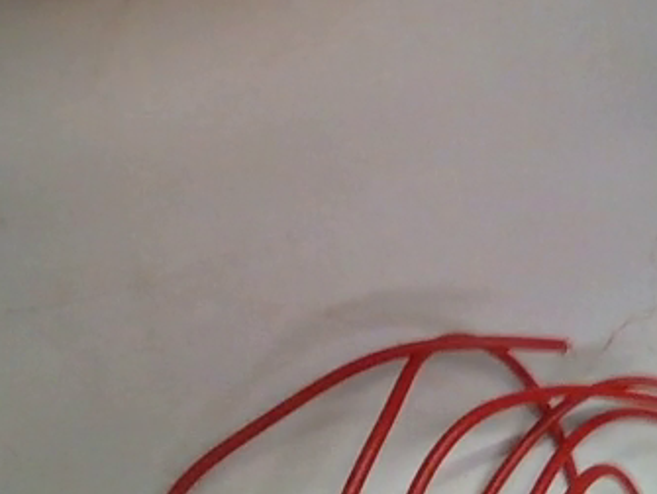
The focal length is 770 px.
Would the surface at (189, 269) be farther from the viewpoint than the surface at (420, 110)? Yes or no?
No
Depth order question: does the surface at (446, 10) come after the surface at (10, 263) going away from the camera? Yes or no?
Yes
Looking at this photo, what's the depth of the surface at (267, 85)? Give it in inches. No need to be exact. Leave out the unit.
8
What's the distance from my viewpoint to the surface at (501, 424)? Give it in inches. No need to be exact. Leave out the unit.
7
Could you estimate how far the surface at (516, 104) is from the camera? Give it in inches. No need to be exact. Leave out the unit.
9
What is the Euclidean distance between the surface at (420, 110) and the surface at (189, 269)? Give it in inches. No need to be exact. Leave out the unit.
3
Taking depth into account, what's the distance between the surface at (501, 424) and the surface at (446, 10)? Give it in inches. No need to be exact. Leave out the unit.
5
